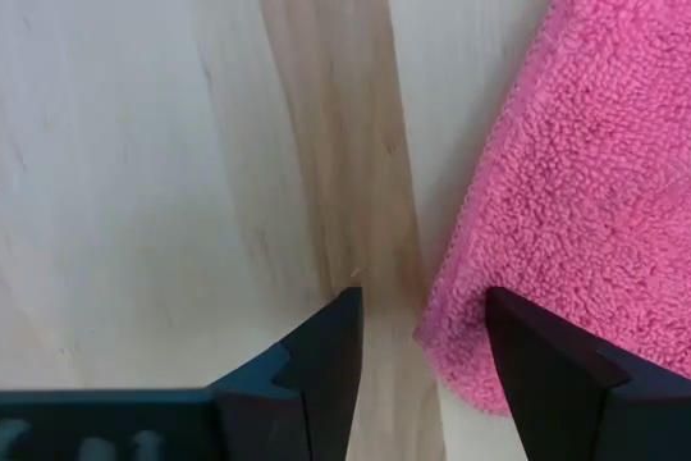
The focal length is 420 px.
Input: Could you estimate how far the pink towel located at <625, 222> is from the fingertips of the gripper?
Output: Approximately 2.2 inches.
